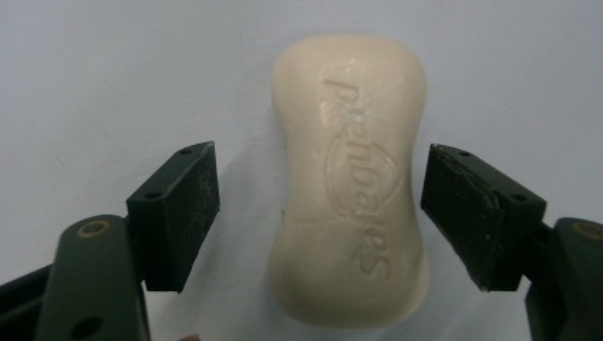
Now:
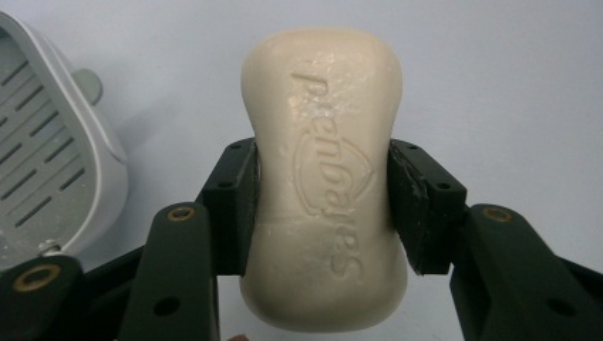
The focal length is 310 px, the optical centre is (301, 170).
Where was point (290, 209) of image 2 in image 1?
moved
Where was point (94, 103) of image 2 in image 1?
out of view
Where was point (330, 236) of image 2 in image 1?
moved
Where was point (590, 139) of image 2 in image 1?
[449, 46]
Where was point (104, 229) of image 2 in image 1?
out of view
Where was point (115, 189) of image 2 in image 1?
out of view
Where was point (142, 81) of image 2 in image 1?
out of view
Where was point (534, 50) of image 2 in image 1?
out of view
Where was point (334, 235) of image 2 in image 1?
moved
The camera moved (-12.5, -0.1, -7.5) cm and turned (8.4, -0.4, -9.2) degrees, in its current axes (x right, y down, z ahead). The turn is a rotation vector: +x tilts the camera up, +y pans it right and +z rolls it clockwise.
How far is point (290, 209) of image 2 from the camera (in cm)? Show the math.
Same point in image 1: it moved, so can't triangulate
Depth ≈ 7.9 cm
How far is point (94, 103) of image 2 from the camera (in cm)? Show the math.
Same point in image 1: out of view, so can't triangulate
Depth ≈ 14.7 cm
